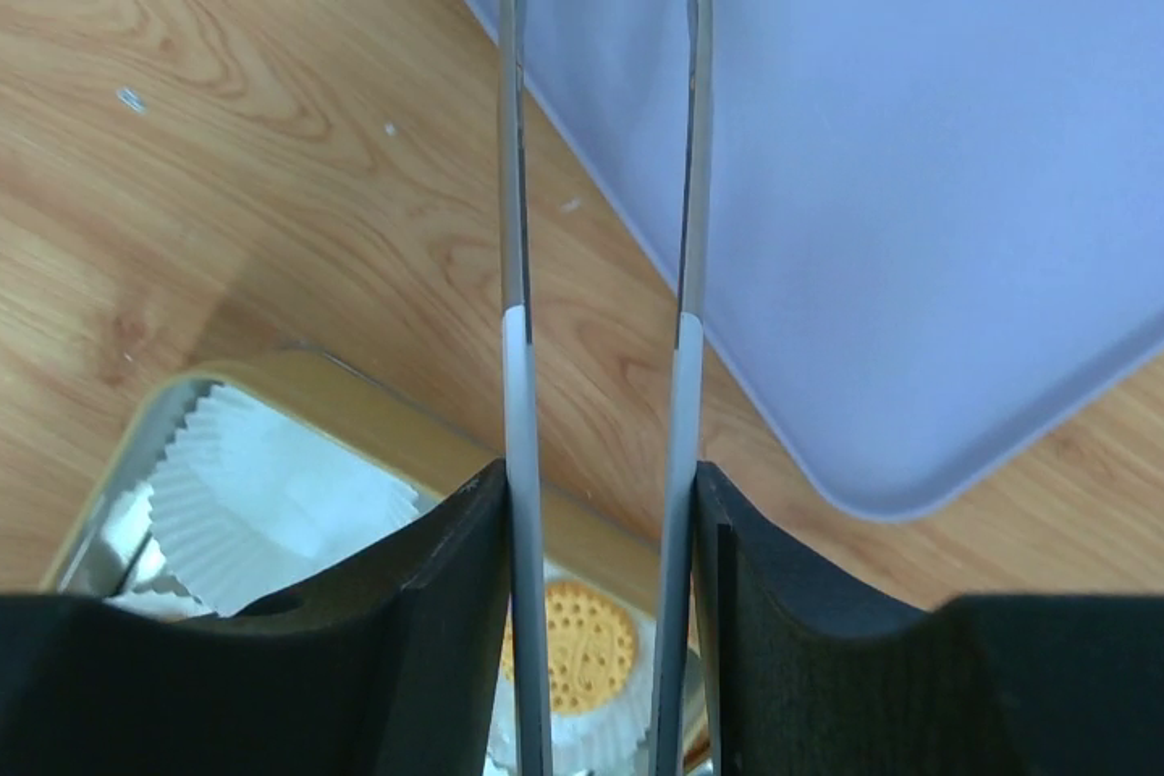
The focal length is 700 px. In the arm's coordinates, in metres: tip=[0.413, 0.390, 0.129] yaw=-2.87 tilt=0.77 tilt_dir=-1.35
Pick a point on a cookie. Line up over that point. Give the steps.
Cookie: pixel (594, 637)
Where the gripper would land: (601, 411)
Error right in the picture ≈ -0.003 m
Error up in the picture ≈ -0.078 m
Picture right, in the arm's axes = (cos(yaw), sin(yaw)) = (cos(-2.87), sin(-2.87)) = (-0.963, -0.268)
Picture up, in the arm's axes = (-sin(yaw), cos(yaw)) = (0.268, -0.963)
Move = error right * picture right + error up * picture up = -0.003 * (-0.963, -0.268) + (-0.078) * (0.268, -0.963) = (-0.018, 0.076) m
Target = tip + move = (0.413, 0.390) + (-0.018, 0.076) = (0.395, 0.466) m
Length of the move = sqrt((-0.018)^2 + 0.076^2) = 0.078 m
Already lined up (within 0.02 m)? 0.078 >= 0.02, so no
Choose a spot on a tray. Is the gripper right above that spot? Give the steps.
Tray: pixel (1017, 170)
Where the gripper would land: (601, 411)
Error right in the picture ≈ 0.143 m
Error up in the picture ≈ 0.084 m
Picture right, in the arm's axes = (cos(yaw), sin(yaw)) = (cos(-2.87), sin(-2.87)) = (-0.963, -0.268)
Picture up, in the arm's axes = (-sin(yaw), cos(yaw)) = (0.268, -0.963)
Move = error right * picture right + error up * picture up = 0.143 * (-0.963, -0.268) + 0.084 * (0.268, -0.963) = (-0.115, -0.119) m
Target = tip + move = (0.413, 0.390) + (-0.115, -0.119) = (0.298, 0.271) m
Length of the move = sqrt((-0.115)^2 + (-0.119)^2) = 0.165 m
Lined up (within 0.02 m)? 0.165 >= 0.02, so no
